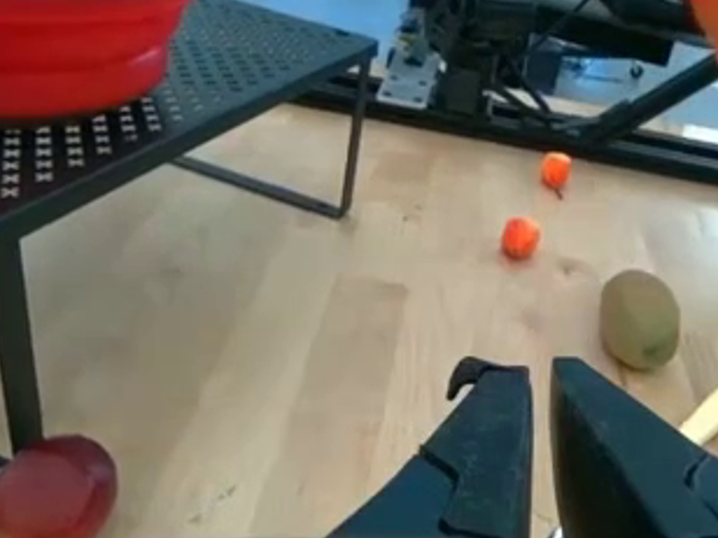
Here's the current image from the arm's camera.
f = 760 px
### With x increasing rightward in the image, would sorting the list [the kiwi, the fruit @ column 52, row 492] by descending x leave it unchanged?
yes

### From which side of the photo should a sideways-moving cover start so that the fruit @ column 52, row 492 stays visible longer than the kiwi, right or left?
right

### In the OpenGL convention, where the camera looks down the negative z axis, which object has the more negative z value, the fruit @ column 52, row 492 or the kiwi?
the kiwi

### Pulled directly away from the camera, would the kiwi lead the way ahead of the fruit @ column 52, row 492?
yes

